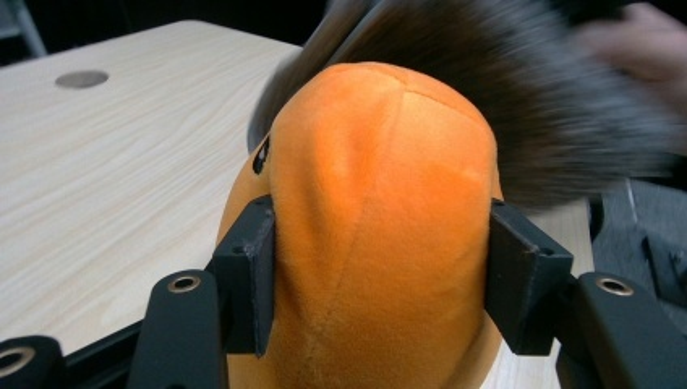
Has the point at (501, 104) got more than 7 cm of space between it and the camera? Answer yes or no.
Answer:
yes
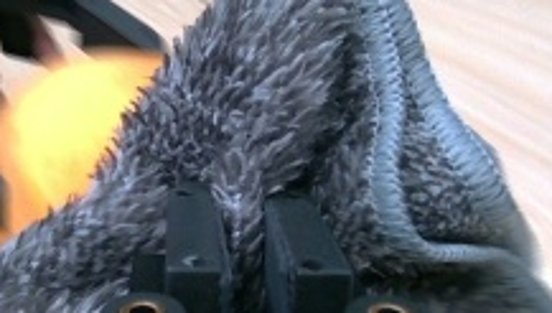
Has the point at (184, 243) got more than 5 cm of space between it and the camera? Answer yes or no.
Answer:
yes
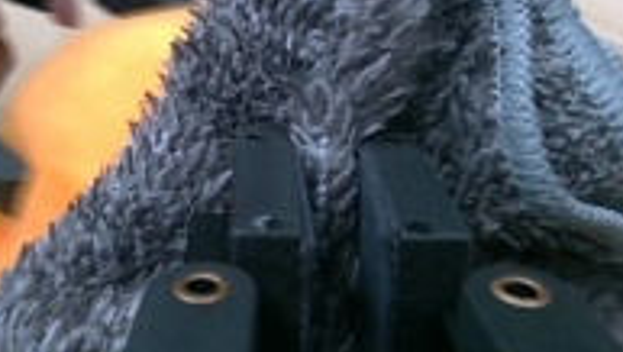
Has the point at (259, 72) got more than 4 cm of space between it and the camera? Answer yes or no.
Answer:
yes
